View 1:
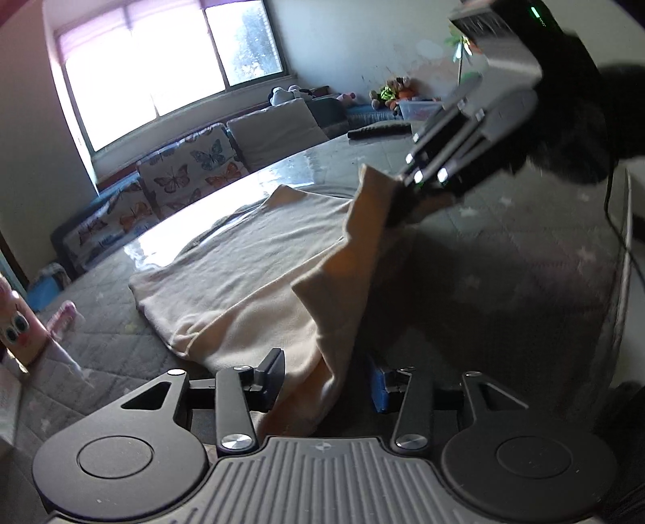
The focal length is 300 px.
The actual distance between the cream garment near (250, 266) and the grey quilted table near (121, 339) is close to 0.18 metres.
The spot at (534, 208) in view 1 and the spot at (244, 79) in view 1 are 3.05 metres apart.
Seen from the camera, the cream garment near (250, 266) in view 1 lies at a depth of 0.33 metres.
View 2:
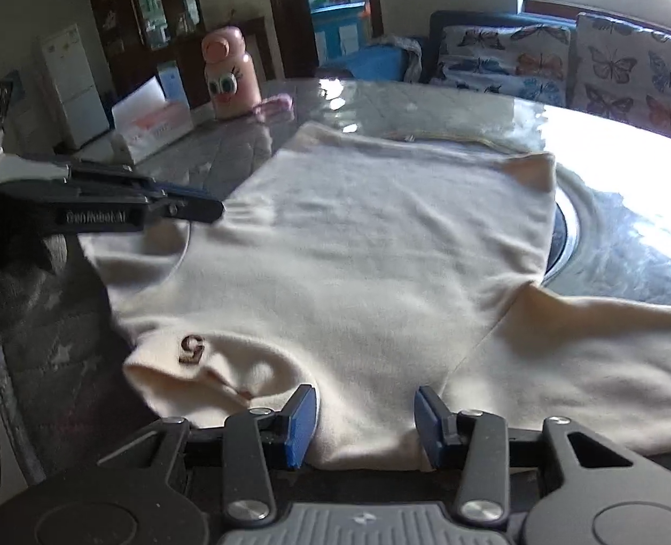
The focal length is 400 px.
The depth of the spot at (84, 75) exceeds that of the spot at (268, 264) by 2.99 metres.
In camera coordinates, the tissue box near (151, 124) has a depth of 0.55 metres.
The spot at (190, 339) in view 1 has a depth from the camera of 0.23 metres.
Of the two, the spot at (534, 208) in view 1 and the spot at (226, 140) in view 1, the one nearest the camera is the spot at (534, 208) in view 1.
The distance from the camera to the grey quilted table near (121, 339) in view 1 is 0.28 metres.
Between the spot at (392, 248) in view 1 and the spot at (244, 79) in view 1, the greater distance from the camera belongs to the spot at (244, 79) in view 1.
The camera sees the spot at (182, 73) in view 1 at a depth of 2.03 metres.
